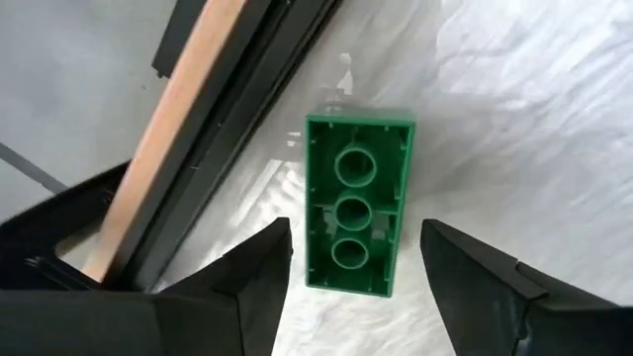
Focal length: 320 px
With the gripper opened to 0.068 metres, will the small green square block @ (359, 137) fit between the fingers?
Yes.

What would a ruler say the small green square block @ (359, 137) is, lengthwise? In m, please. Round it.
0.07 metres.

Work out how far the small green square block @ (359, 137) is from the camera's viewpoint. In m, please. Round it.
0.11 metres.

